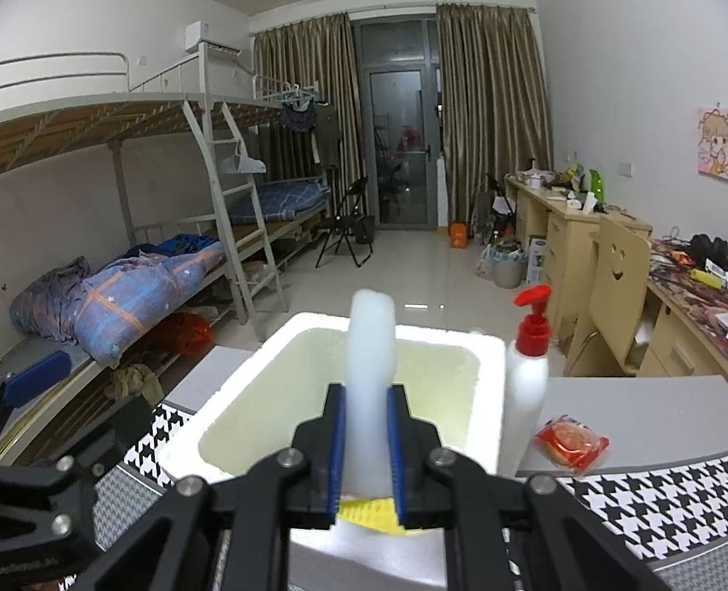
Operator: depth of the white foam strip at (369,368)
Reply in plain English.
Robot: The distance between the camera and the white foam strip at (369,368) comes out to 0.13 m.
Operator: The point at (308,195) or the point at (498,213): which one is farther away from the camera? Reply in plain English.
Robot: For the point at (308,195) versus the point at (498,213), the deeper object is the point at (308,195).
Operator: closest to cam between the point at (175,200) and the point at (473,357)? Reply in plain English.
Robot: Between the point at (473,357) and the point at (175,200), the nearer to the camera turns out to be the point at (473,357).
Operator: Distance of the point at (506,74) from the lens? Reply in plain English.
Robot: The point at (506,74) sits 2.63 m from the camera.
Operator: Find the distance between the point at (284,391) and the camera. Reply in plain English.
Robot: The point at (284,391) lies at roughly 0.23 m from the camera.
Operator: What distance separates the point at (198,240) from the camera? Reply in plain English.
Robot: Seen from the camera, the point at (198,240) lies at a depth of 1.70 m.
